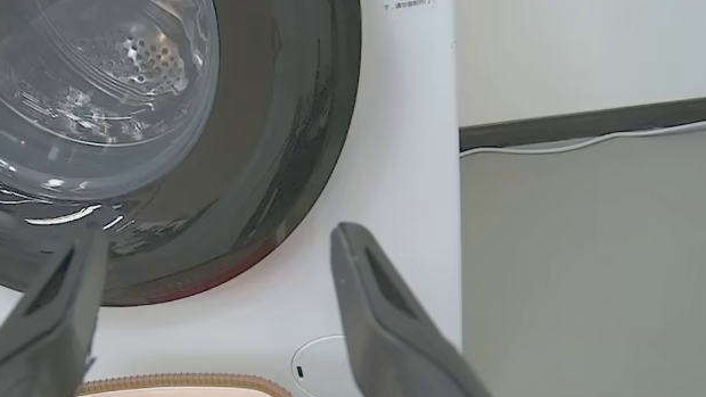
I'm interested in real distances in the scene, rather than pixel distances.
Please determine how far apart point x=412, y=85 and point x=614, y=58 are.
23.4 inches
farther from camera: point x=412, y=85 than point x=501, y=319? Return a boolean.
False
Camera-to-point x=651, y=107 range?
37.3 inches
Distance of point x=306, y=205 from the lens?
16.5 inches
